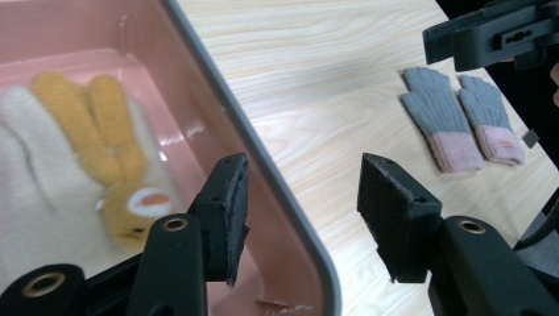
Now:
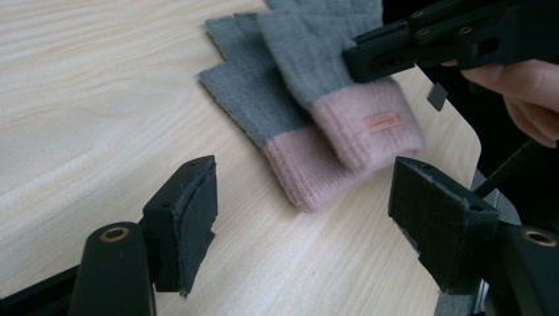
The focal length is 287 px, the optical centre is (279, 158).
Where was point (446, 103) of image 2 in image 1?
[536, 144]
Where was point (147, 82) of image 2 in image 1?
[379, 94]
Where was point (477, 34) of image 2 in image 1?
out of view
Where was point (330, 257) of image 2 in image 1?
[454, 200]
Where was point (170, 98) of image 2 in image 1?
[388, 103]
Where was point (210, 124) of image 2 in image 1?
[404, 120]
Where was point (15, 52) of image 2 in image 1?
[338, 73]
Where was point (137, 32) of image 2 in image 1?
[375, 70]
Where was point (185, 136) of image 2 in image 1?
[394, 122]
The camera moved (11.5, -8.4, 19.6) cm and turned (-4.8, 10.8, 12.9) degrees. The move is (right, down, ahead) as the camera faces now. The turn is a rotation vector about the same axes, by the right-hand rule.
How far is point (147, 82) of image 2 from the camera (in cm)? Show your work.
Match in image 1: (379, 94)
Lens distortion: small
With the camera's turn undone = (379, 94) rotated by (4.8, -10.8, -12.9) degrees = (305, 57)
Parallax in x = 305 - 147 = 158 px
Pixels from centre = 305 - 279 = 26 px
Depth = (focal length * move right - pixels from centre * move ahead) / parallax = (287 * 11.5 - 26 * 19.6) / 158 = (3300.5 - 509.6) / 158 = 2790.9 / 158 = 17.7 cm
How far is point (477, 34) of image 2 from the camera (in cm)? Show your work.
Match in image 1: out of view, so can't triangulate
Depth by eye ≈ 13.3 cm
